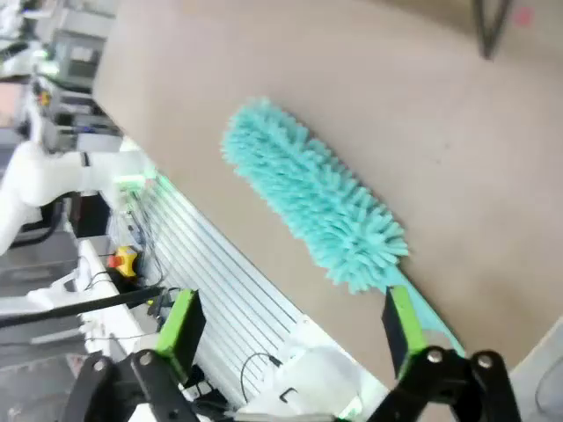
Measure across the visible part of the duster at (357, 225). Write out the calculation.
Actual size ≈ 10.5 cm
Edges: (315, 263), (383, 204)
Size in pixels = √((383 - 315)² + (263 - 204)²) = 90 px
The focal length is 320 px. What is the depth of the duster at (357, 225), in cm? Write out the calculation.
Depth = focal length × actual size / size in pixels = 320 × 10.5 / 90 = 37.3 cm
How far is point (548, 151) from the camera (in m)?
0.235
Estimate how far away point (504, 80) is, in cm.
25.3
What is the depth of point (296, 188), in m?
0.365
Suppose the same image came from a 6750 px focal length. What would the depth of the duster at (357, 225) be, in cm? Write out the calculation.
Depth = focal length × actual size / size in pixels = 6750 × 10.5 / 90 = 787.5 cm
